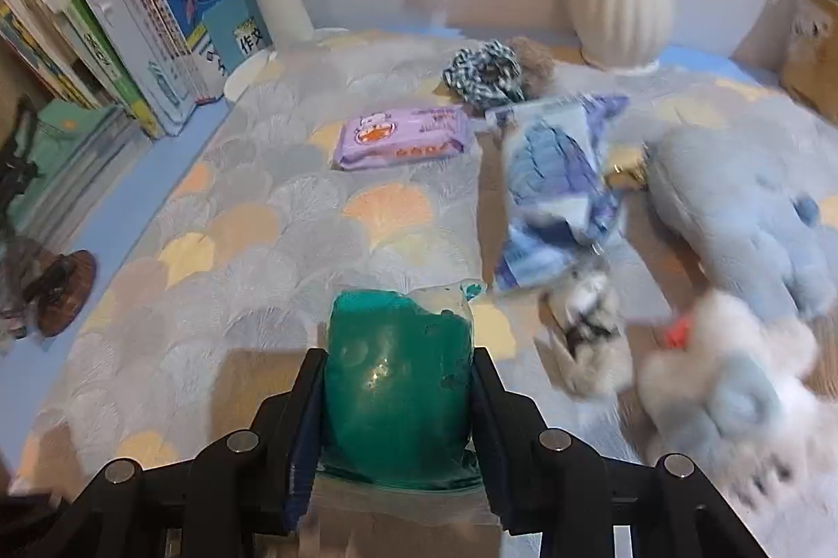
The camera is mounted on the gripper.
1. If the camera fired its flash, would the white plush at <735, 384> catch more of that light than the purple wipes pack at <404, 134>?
Yes.
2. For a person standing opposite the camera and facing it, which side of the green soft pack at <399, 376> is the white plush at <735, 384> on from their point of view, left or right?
Left.
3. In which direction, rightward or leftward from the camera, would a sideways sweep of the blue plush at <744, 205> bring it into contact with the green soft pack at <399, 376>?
Leftward.
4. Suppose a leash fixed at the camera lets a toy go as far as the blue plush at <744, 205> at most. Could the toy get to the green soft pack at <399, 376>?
Yes.
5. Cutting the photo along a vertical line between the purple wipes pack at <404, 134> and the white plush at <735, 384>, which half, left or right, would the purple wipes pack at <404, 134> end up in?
Left.
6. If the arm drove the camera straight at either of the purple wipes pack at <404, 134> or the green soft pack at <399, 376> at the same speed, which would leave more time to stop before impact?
The purple wipes pack.
